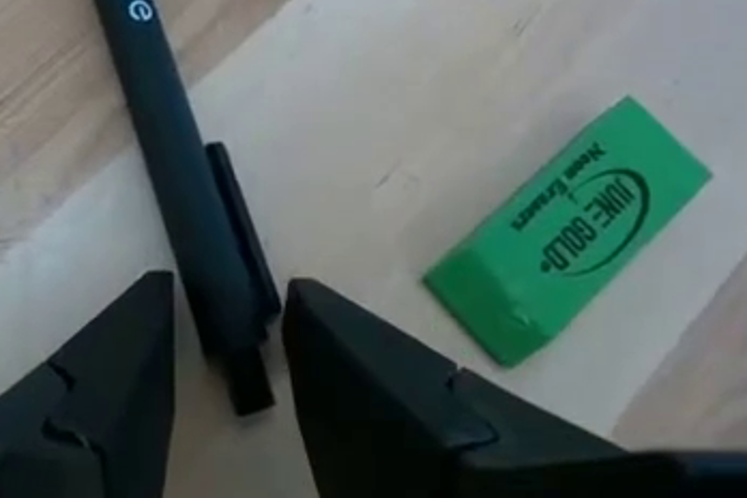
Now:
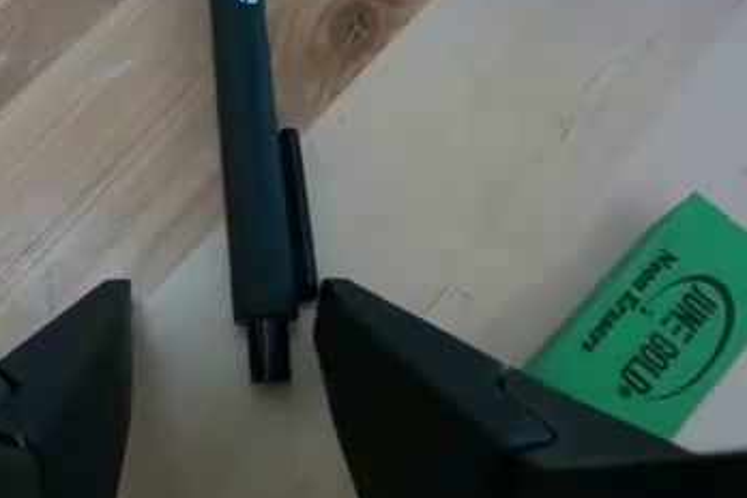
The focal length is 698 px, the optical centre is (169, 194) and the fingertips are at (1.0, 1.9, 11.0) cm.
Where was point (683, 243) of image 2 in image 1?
[612, 140]
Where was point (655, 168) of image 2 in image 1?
[597, 74]
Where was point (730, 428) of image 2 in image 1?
[634, 307]
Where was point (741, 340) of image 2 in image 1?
[652, 228]
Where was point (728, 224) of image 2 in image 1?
[654, 125]
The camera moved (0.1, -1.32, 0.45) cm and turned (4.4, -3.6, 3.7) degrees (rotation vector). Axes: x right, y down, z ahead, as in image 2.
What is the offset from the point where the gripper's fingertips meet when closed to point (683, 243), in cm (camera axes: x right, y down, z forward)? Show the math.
Match in image 1: (612, 140)
Lens distortion: small
With the camera's turn undone = (612, 140) rotated by (-4.4, 3.6, -3.7) degrees = (671, 162)
Shift in y = 162 - 243 = -81 px
Pixels from centre = 162 - 194 = -32 px
Depth = (focal length * move down - pixels from centre * move ahead) / shift = (698 * (-1.32) - (-32) * 0.45) / (-81) = (-921.36 - (-14.4)) / (-81) = -906.96 / (-81) = 11.2 cm
Right of the camera ~ 8.4 cm
Down from the camera ~ 0.8 cm
From the fingertips = (right, down, depth) - fingertips = (8.4, 0.8, 11.2) - (1.0, 1.9, 11.0) = (7.4, -1.1, 0.2) cm
Would the fingertips close on that exact spot? no
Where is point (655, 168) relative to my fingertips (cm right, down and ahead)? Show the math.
Match in image 1: (597, 74)
Lens distortion: small
With the camera's turn undone = (597, 74) rotated by (-4.4, 3.6, -3.7) degrees = (647, 95)
Shift in y = 95 - 168 = -73 px
Pixels from centre = 95 - 194 = -99 px
Depth = (focal length * move down - pixels from centre * move ahead) / shift = (698 * (-1.32) - (-99) * 0.45) / (-73) = (-921.36 - (-44.55)) / (-73) = -876.81 / (-73) = 12.0 cm
Right of the camera ~ 8.5 cm
Down from the camera ~ -0.5 cm
From the fingertips = (right, down, depth) - fingertips = (8.5, -0.5, 12.0) - (1.0, 1.9, 11.0) = (7.5, -2.4, 1.0) cm
Would the fingertips close on that exact spot? no
